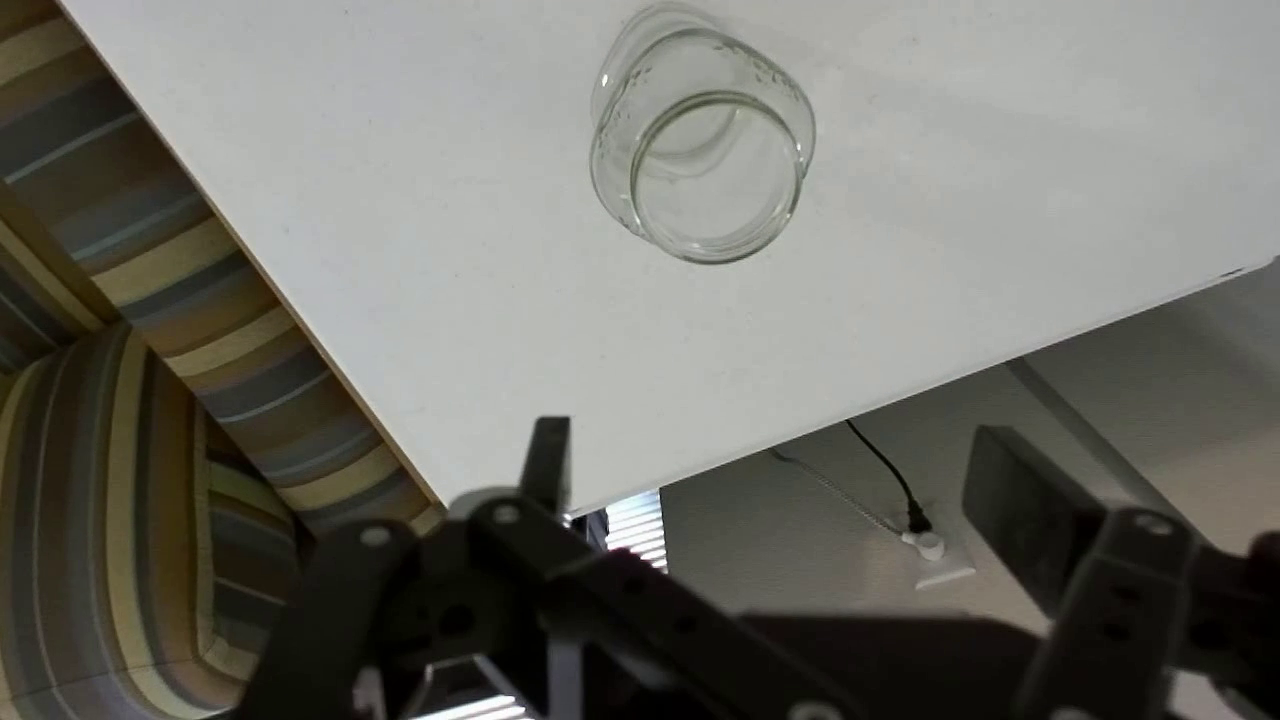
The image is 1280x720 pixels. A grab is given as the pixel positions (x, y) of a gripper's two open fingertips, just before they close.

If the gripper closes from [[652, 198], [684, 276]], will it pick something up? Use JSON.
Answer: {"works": false, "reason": "finger_hits_object"}

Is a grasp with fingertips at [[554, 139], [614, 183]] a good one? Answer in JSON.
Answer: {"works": false, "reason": "misses"}

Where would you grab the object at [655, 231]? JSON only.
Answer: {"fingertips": [[654, 259], [686, 218]]}

